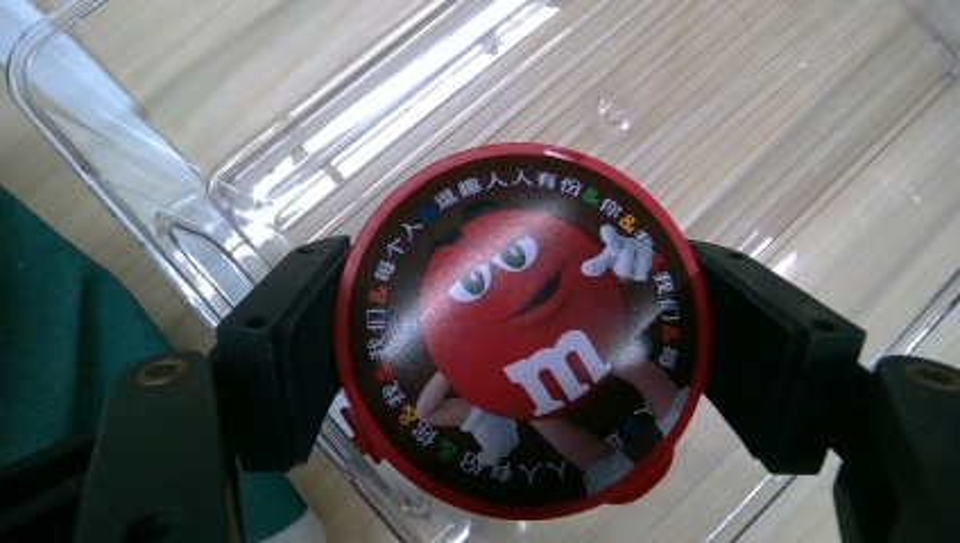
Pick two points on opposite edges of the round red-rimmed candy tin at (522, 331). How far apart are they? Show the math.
Real size ≈ 6.2 cm
Edges: (336, 331), (707, 331)
Size in the image = 707 − 336 = 371 px
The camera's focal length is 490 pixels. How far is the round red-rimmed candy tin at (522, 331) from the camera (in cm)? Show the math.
Distance = focal length × real size ÷ size in the image = 490 × 6.2 ÷ 371 = 8.2 cm
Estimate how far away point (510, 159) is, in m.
0.082
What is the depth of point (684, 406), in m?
0.080
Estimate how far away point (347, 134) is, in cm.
17.5
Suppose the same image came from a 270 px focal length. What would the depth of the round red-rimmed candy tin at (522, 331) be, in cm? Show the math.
Distance = focal length × real size ÷ size in the image = 270 × 6.2 ÷ 371 = 4.5 cm
